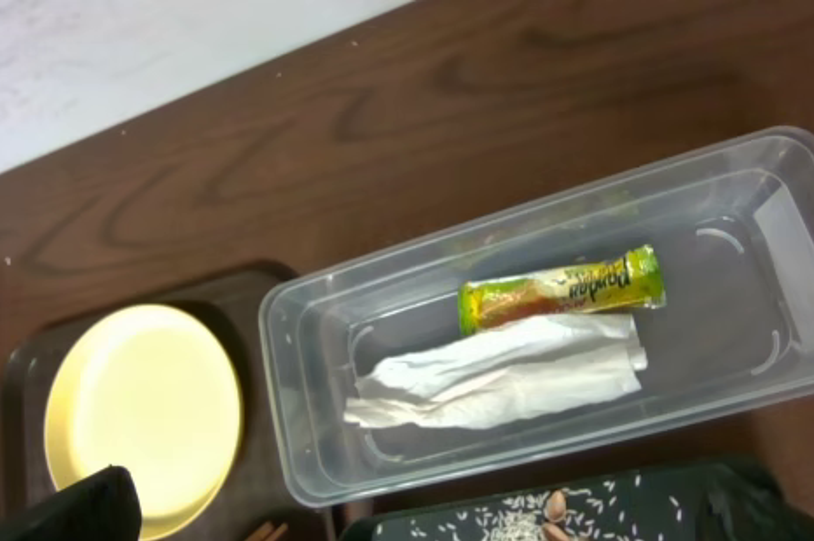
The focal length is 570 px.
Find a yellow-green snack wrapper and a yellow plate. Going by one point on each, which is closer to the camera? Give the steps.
Yellow-green snack wrapper: at (608, 285), depth ≈ 36.4 cm
Yellow plate: at (145, 395), depth ≈ 47.3 cm
Depths: 36.4 < 47.3
Answer: yellow-green snack wrapper
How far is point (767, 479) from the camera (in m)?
0.340
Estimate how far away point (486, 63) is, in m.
0.442
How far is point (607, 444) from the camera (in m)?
0.372
